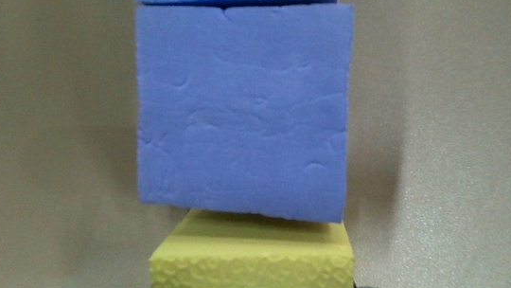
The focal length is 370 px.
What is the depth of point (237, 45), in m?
0.101
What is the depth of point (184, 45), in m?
0.103
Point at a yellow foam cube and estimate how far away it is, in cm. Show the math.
Pixel: (247, 286)
Endpoints: (151, 283), (352, 283)
Apparent span = 352 - 151 = 201 px
Real span ≈ 5.7 cm
Depth = focal length × real span / apparent span = 370 × 5.7 / 201 = 10.5 cm
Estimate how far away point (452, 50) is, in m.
0.150
